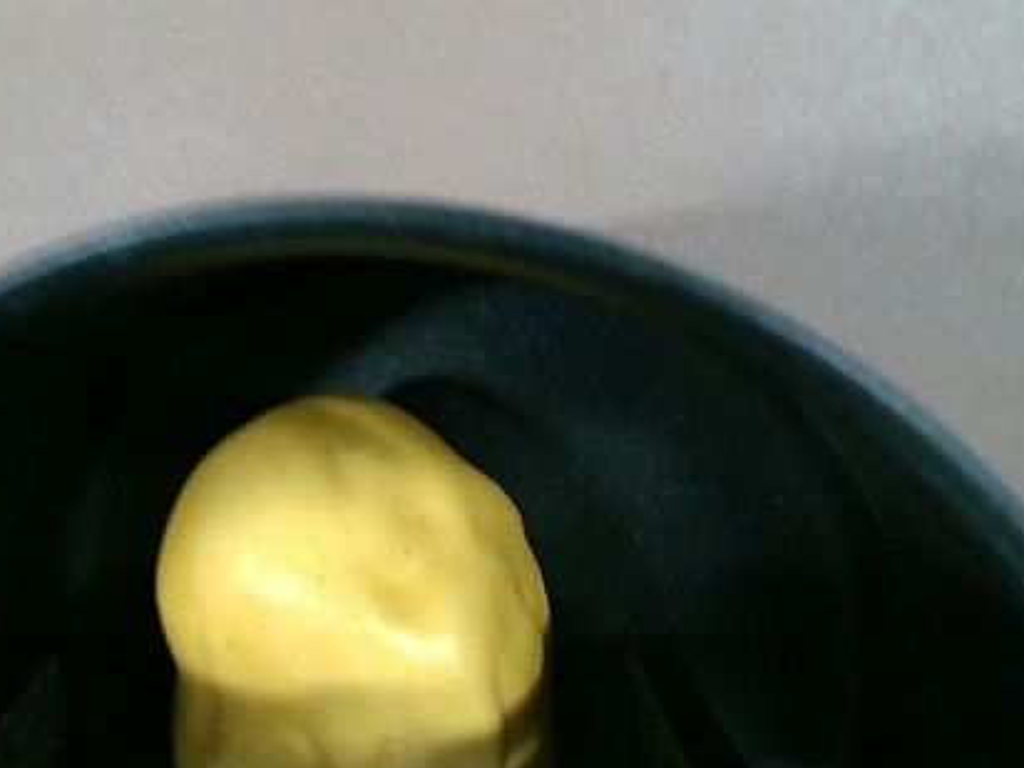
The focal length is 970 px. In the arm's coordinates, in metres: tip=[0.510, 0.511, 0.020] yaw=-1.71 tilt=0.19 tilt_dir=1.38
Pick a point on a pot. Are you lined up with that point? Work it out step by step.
Pot: at (356, 227)
Going straight down, the gripper lands at: (348, 669)
Error right in the picture ≈ 0.020 m
Error up in the picture ≈ 0.075 m
Picture right, in the arm's axes = (cos(yaw), sin(yaw)) = (cos(-1.71), sin(-1.71)) = (-0.139, -0.990)
Picture up, in the arm's axes = (-sin(yaw), cos(yaw)) = (0.990, -0.139)
Move = error right * picture right + error up * picture up = 0.020 * (-0.139, -0.990) + 0.075 * (0.990, -0.139) = (0.071, -0.030) m
Goal = tip + move = (0.510, 0.511) + (0.071, -0.030) = (0.581, 0.481) m
Distance to move = sqrt(0.071^2 + (-0.030)^2) = 0.077 m
Lined up (within 0.02 m)? 0.077 >= 0.02, so no
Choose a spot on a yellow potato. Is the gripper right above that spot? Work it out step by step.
Yellow potato: at (351, 642)
Going straight down, the gripper lands at: (348, 669)
Error right in the picture ≈ 0.009 m
Error up in the picture ≈ 0.019 m
Picture right, in the arm's axes = (cos(yaw), sin(yaw)) = (cos(-1.71), sin(-1.71)) = (-0.139, -0.990)
Picture up, in the arm's axes = (-sin(yaw), cos(yaw)) = (0.990, -0.139)
Move = error right * picture right + error up * picture up = 0.009 * (-0.139, -0.990) + 0.019 * (0.990, -0.139) = (0.018, -0.012) m
Goal = tip + move = (0.510, 0.511) + (0.018, -0.012) = (0.528, 0.499) m
Distance to move = sqrt(0.018^2 + (-0.012)^2) = 0.022 m
Lined up (within 0.02 m)? 0.022 >= 0.02, so no
